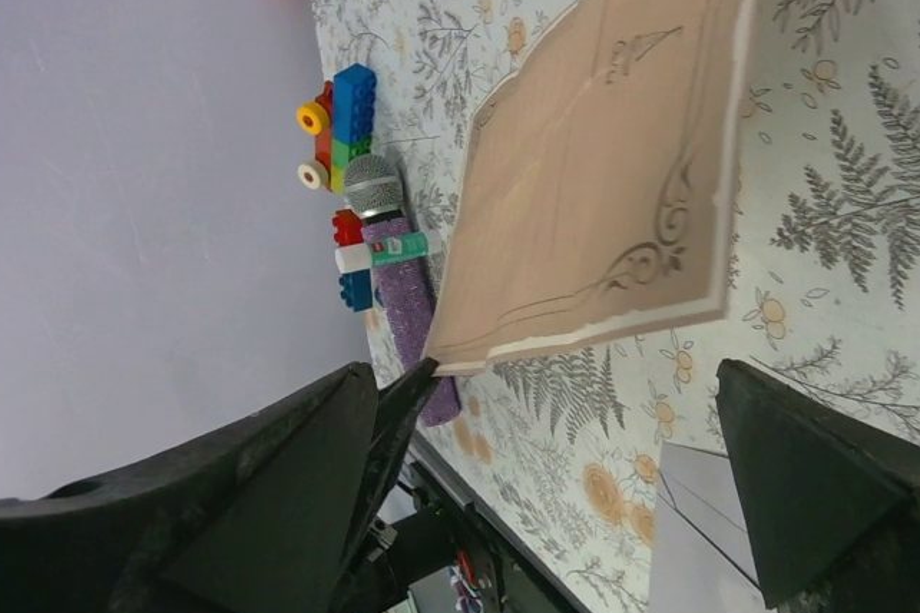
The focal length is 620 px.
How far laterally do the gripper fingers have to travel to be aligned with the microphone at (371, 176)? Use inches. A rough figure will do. Approximately 6 in to the left.
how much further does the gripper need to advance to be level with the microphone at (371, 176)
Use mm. About 323 mm along the axis.
